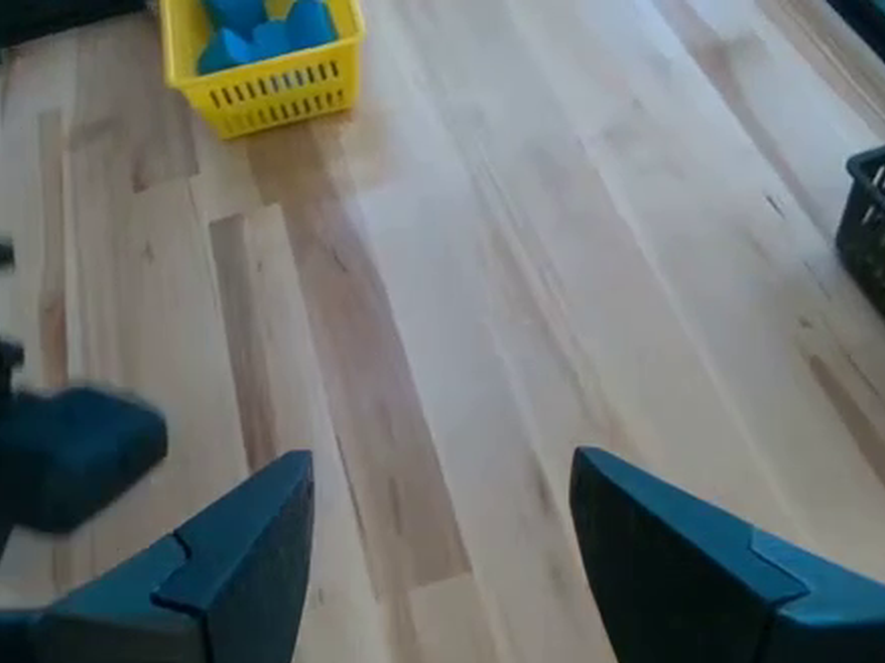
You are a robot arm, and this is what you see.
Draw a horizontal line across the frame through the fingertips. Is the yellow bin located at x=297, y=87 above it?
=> Yes.
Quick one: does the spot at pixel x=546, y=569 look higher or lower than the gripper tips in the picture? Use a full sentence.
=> The spot at pixel x=546, y=569 is lower in the picture.
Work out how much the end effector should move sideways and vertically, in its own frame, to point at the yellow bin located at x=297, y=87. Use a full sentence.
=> To line the gripper up with the yellow bin located at x=297, y=87 in its own frame, it should move 6.6 centimetres left and 7.3 centimetres up.
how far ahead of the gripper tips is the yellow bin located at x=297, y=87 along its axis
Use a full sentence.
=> Along where the gripper points, the separation between its tips and the yellow bin located at x=297, y=87 is 32.1 centimetres.
